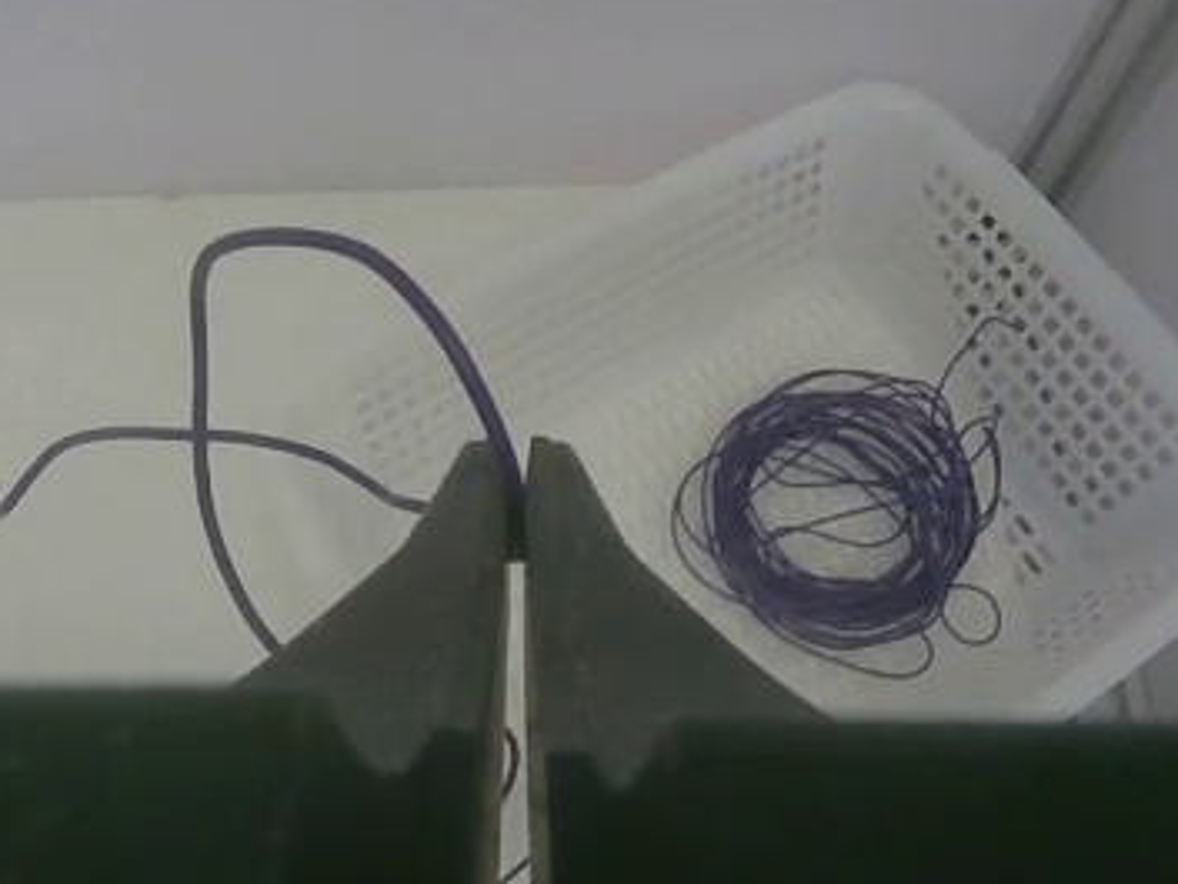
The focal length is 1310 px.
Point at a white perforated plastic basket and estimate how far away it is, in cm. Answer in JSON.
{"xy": [855, 231], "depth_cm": 65.6}
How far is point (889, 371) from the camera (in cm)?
64.6
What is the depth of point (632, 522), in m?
0.60
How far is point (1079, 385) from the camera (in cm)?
58.3
